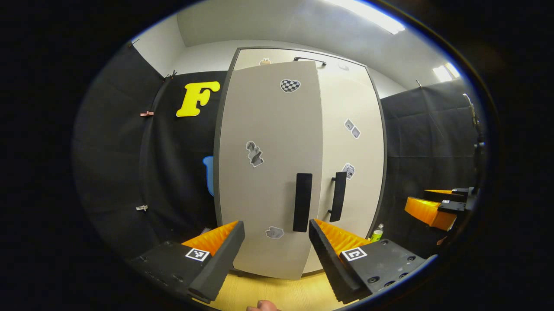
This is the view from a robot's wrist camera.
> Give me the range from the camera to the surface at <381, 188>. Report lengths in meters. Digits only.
0.34
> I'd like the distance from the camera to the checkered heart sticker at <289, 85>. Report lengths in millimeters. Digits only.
271
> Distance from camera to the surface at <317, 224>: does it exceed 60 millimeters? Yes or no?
yes
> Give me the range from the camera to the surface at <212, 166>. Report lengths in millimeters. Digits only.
828
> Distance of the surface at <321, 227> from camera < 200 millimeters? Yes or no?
yes
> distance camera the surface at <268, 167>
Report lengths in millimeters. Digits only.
280
